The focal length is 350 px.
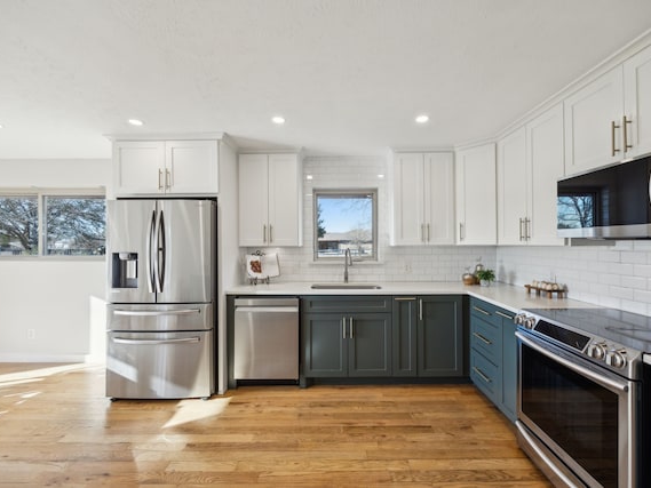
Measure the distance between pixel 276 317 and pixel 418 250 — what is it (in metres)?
1.75

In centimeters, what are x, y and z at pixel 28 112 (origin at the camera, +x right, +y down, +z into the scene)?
(-225, -100, 272)

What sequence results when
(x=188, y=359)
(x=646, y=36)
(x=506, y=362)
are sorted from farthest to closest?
(x=188, y=359) → (x=506, y=362) → (x=646, y=36)

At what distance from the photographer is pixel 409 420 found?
262 centimetres

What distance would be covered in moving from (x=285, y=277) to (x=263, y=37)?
2648mm

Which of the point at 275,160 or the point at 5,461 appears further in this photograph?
the point at 275,160

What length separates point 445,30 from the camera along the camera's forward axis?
1.61 metres

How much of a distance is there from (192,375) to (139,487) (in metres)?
1.10

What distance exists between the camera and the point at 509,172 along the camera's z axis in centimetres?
298

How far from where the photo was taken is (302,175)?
3.87 meters

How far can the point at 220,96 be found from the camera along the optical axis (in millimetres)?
2392

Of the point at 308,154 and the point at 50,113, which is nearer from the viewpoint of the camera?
the point at 50,113

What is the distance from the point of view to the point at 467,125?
2.91 metres

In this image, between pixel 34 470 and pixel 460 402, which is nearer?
pixel 34 470

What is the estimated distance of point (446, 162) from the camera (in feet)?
11.6

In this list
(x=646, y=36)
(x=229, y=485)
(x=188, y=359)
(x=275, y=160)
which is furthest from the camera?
(x=275, y=160)

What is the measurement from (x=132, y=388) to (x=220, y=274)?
1212 millimetres

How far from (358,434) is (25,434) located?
2.39 metres

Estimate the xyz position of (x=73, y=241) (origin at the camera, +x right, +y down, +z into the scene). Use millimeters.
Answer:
(-2940, -27, 4176)

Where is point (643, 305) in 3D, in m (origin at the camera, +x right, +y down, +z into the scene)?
(1.93, 0.37, 2.01)

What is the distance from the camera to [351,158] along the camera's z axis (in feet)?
12.9

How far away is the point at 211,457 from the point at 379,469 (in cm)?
107

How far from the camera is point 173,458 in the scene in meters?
2.24
